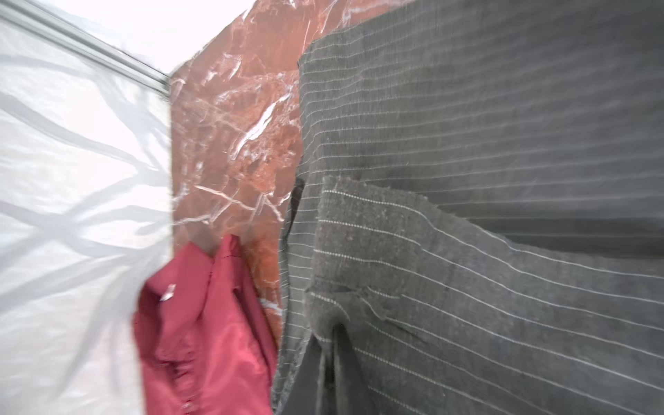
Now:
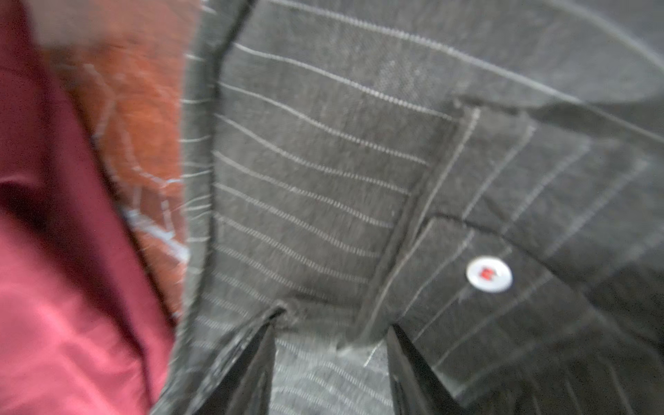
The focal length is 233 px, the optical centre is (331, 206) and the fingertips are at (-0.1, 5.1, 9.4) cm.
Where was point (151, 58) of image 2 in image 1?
[269, 241]
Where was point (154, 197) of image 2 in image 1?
[270, 290]
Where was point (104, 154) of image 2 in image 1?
[254, 278]
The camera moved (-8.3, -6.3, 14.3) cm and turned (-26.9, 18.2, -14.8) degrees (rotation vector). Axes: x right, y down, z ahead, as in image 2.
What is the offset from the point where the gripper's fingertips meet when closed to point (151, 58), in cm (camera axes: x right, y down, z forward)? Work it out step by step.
Match in image 1: (269, 241)
Lens distortion: small, but non-square pixels can throw off triangulation
Depth ≈ 9.4 cm
Right of the camera ≈ -7.3 cm
Down from the camera ≈ -5.6 cm
Offset = (right, down, depth) - fingertips = (-7.3, -5.6, 9.4) - (-0.1, 5.1, 9.4) = (-7.2, -10.7, 0.0) cm
Would the fingertips close on that exact spot? no
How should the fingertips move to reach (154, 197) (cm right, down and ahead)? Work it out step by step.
Match in image 1: (270, 290)
Lens distortion: small, but non-square pixels can throw off triangulation
Depth ≈ 11.2 cm
Right of the camera = (x - centre x) · depth / focal length = (154 - 331) · 11.2 / 233 = -8.5 cm
Down from the camera = (y - centre y) · depth / focal length = (197 - 206) · 11.2 / 233 = -0.4 cm
Offset = (right, down, depth) - fingertips = (-8.5, -0.4, 11.2) - (-0.1, 5.1, 9.4) = (-8.4, -5.5, 1.8) cm
Would the fingertips close on that exact spot? no
